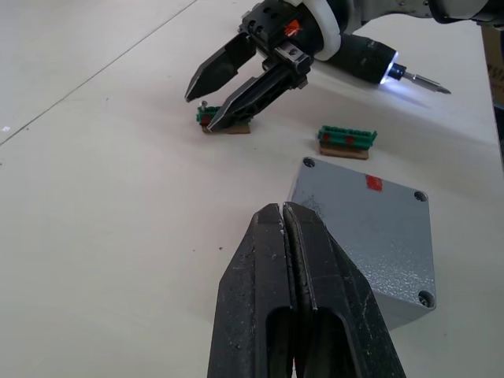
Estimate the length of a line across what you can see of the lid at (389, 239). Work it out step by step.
Real size: about 8.8 cm
Edge pixels: (330, 163), (436, 299)
Size in the image = sqrt((436 - 330)^2 + (299 - 163)^2) = 172 px
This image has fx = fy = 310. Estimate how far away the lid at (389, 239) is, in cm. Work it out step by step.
Depth = focal length * real size / size in the image = 310 * 8.8 / 172 = 15.9 cm
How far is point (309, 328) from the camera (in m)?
0.060
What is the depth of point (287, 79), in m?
0.238
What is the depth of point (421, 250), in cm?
15.6
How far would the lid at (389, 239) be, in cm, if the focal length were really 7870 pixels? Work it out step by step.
Depth = focal length * real size / size in the image = 7870 * 8.8 / 172 = 402.7 cm
